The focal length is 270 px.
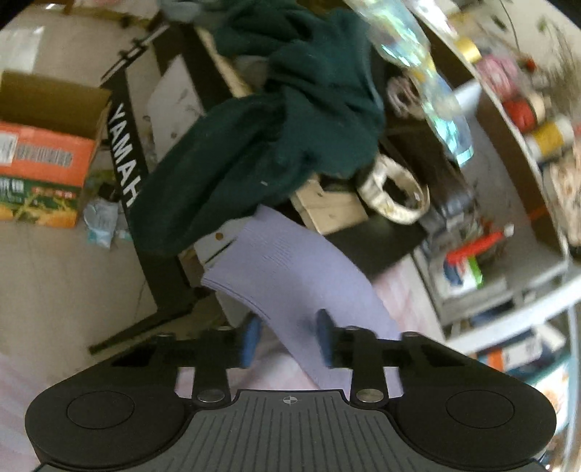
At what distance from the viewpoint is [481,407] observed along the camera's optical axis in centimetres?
4.6

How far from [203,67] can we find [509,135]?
21.58 inches

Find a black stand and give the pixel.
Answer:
[125,152]

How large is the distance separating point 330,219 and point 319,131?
0.081m

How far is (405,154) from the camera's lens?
316 millimetres

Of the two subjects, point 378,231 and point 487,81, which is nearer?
point 378,231

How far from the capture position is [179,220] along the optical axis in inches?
7.50

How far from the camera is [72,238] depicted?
0.646 metres

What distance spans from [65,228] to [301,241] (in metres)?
0.852

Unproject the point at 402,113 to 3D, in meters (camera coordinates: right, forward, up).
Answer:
(0.150, 0.310, 0.184)

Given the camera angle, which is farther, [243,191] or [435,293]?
[435,293]

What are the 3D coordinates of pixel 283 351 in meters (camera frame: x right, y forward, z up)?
(-0.004, 0.145, -0.057)

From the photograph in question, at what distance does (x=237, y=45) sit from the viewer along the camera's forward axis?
0.195m

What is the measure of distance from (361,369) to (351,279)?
0.132 meters

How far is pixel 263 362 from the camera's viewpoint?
134 mm

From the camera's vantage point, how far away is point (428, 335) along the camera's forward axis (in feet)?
1.162

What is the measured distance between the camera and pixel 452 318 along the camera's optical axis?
1.503 ft

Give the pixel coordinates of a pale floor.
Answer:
(54, 290)

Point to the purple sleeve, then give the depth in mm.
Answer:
(283, 268), 168 mm

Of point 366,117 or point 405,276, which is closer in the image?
point 366,117

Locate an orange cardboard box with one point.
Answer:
(43, 152)
